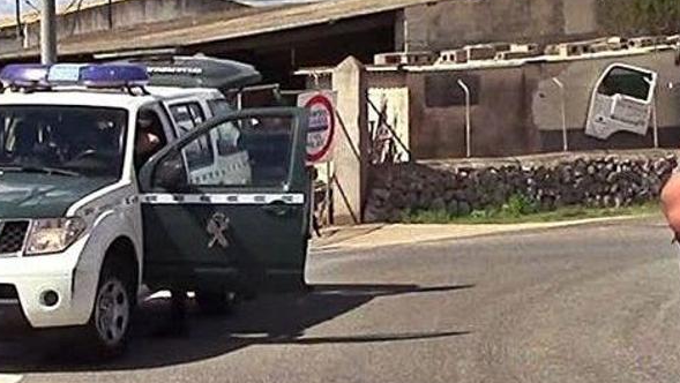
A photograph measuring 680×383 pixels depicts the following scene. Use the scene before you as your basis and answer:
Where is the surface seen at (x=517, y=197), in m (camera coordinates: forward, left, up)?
(24.52, -2.83, -0.10)

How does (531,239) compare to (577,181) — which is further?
(577,181)

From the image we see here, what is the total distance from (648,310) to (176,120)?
404cm

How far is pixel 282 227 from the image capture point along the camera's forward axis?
34.3 feet

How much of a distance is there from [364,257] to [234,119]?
706cm

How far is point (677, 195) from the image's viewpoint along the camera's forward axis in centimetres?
352

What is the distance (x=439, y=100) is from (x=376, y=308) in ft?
40.2

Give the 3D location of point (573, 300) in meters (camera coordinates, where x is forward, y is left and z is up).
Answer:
(12.94, -1.96, -0.92)

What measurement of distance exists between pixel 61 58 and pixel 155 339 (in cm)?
2358

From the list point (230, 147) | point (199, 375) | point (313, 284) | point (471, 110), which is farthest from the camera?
point (471, 110)

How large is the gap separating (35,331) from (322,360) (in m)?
1.82

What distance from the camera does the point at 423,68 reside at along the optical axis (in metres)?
24.3

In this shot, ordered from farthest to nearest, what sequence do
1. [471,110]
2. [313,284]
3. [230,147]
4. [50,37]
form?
[471,110]
[50,37]
[313,284]
[230,147]

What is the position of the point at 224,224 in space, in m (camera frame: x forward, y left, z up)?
(10.52, 0.78, -0.22)

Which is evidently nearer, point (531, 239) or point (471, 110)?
point (531, 239)

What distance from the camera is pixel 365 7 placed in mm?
36888

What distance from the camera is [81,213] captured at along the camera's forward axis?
9550 mm

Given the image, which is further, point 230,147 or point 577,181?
point 577,181

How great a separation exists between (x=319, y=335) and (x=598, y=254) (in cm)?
716

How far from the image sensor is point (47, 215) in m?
9.40

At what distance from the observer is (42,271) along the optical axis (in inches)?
365

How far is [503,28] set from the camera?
119 ft

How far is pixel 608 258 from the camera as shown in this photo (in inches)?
665
